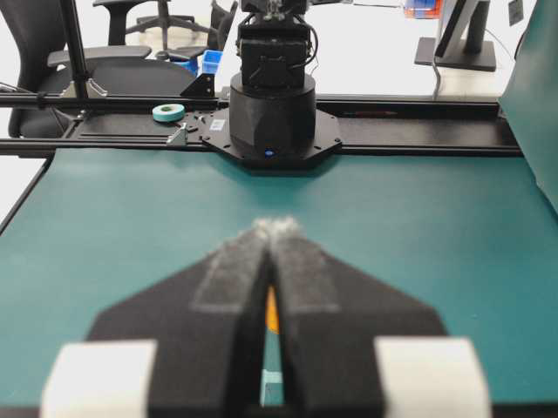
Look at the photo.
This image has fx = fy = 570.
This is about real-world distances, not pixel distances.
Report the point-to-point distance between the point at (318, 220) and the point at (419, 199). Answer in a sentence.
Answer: Measured in 3D, the distance from the point at (318, 220) to the point at (419, 199) is 137 mm.
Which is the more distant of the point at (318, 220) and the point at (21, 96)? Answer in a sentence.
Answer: From the camera's viewpoint, the farther of the point at (318, 220) and the point at (21, 96) is the point at (21, 96).
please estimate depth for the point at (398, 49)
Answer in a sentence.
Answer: The z-distance from the camera to the point at (398, 49) is 1184 mm.
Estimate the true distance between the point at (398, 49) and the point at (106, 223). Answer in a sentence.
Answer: distance from the point at (398, 49) to the point at (106, 223) is roughly 785 mm
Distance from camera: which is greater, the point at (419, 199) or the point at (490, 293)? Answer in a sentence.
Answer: Ranking the point at (419, 199) and the point at (490, 293) by depth, the farther comes out as the point at (419, 199).
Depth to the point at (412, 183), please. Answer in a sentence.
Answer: The range from the camera to the point at (412, 183) is 732 mm.
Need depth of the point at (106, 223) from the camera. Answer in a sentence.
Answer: From the look of it, the point at (106, 223) is 650 mm from the camera.
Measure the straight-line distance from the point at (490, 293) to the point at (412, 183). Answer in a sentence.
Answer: The real-world distance between the point at (490, 293) and the point at (412, 183) is approximately 215 mm.
